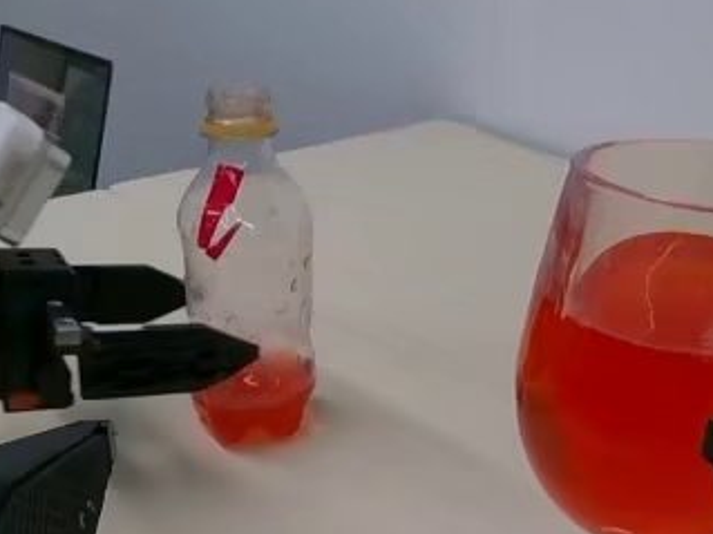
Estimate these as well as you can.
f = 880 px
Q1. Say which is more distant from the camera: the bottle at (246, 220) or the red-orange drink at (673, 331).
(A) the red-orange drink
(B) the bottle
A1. (B)

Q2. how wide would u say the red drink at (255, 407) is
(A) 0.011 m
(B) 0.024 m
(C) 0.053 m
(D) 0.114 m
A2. (C)

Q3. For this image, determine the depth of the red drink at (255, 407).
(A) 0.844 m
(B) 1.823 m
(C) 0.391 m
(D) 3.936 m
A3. (C)

